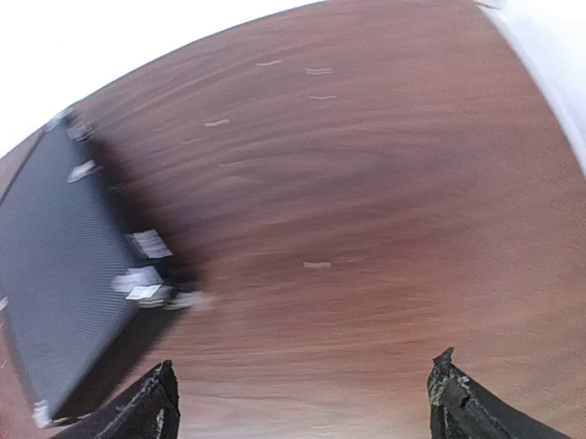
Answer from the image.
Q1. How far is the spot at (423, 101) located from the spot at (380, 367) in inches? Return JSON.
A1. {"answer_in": 8.6}

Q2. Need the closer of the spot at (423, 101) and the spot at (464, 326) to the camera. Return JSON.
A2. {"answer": "spot at (464, 326)"}

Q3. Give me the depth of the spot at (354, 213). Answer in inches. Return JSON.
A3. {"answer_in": 9.0}

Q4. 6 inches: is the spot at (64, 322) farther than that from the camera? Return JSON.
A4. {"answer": true}

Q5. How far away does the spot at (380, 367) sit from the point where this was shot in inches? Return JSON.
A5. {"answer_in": 7.5}

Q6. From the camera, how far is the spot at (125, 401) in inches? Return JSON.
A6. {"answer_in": 2.5}

